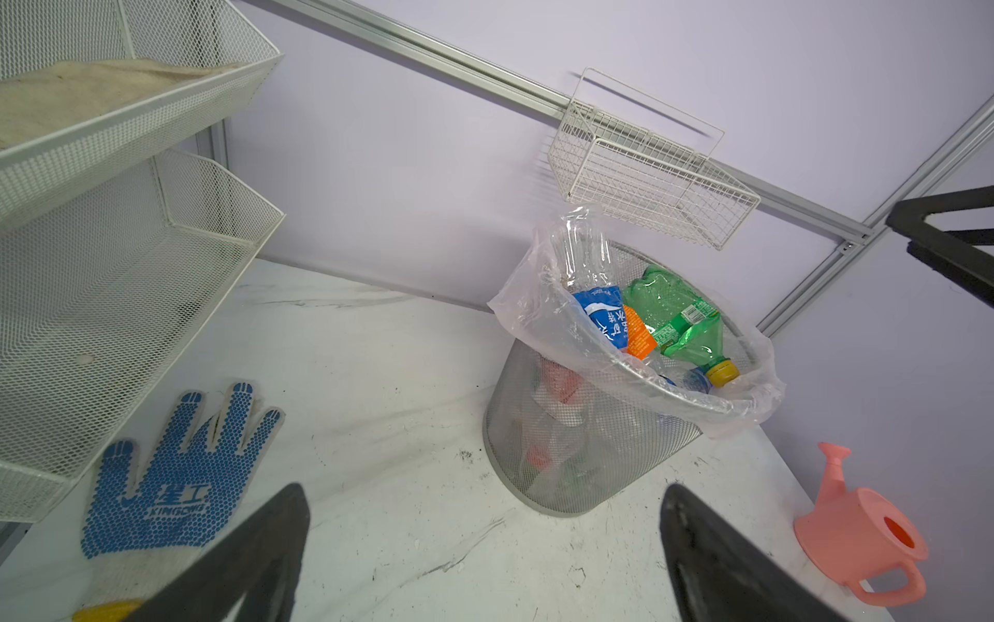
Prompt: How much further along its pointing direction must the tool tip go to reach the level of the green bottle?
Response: Estimated 31.6 cm.

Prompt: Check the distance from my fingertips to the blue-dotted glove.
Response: Looks like 44.2 cm.

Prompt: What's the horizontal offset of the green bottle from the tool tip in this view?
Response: It's 23.9 cm to the right.

